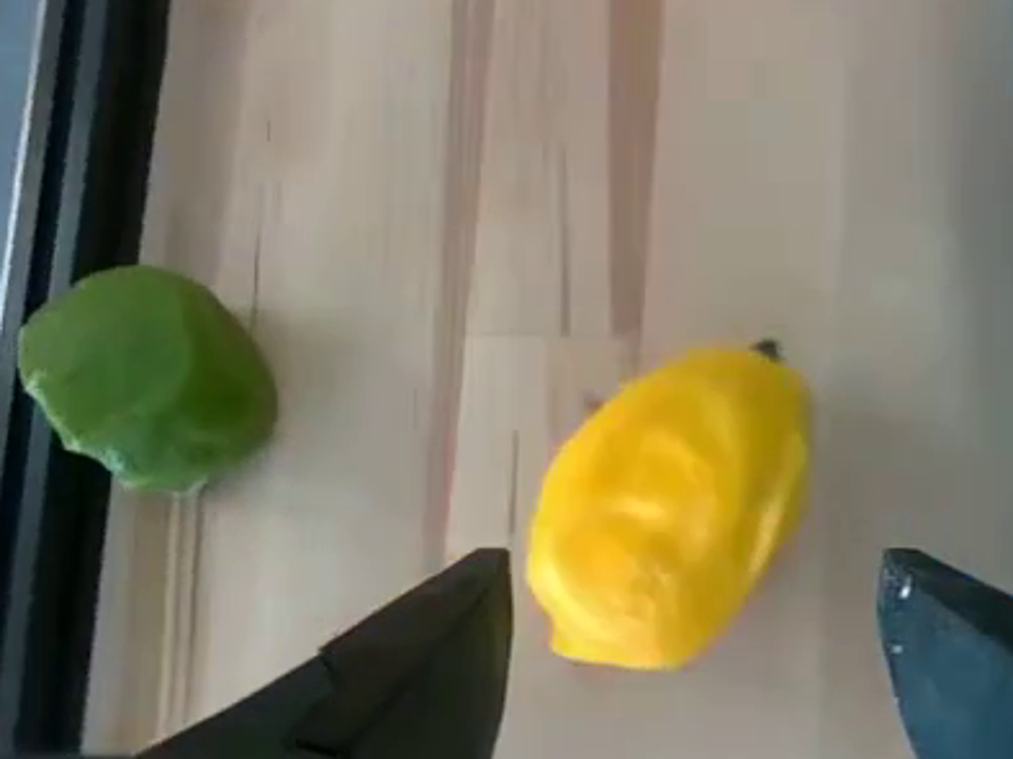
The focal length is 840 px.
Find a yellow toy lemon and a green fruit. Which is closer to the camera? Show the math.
Yellow toy lemon: at (672, 492), depth ≈ 14.5 cm
Green fruit: at (142, 364), depth ≈ 17.6 cm
Compare the depths: 14.5 < 17.6
Closer: yellow toy lemon
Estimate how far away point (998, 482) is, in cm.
17.4
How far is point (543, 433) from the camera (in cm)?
19.5
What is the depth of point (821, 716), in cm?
17.7
